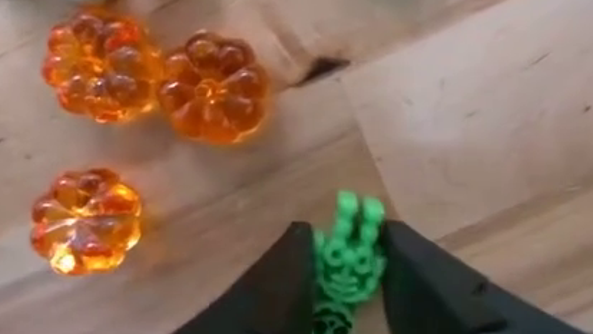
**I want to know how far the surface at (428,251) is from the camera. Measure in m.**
About 0.087m.

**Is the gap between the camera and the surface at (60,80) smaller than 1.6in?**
no

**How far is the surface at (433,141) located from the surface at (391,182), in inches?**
Straight line: 0.5in.

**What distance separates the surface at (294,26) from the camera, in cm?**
About 9.6cm.

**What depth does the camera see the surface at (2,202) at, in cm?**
The surface at (2,202) sits about 11.0cm away.

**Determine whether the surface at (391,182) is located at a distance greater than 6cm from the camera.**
yes

